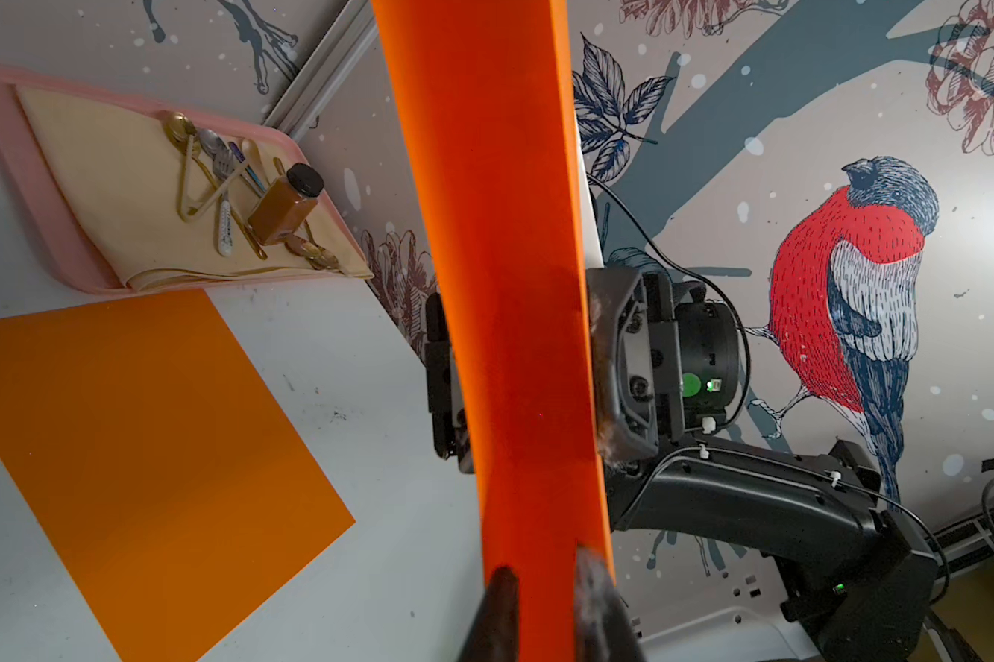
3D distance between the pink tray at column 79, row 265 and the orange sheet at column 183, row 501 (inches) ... 9
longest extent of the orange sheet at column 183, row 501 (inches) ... 11
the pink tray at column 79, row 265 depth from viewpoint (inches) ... 18
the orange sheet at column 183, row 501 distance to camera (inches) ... 17
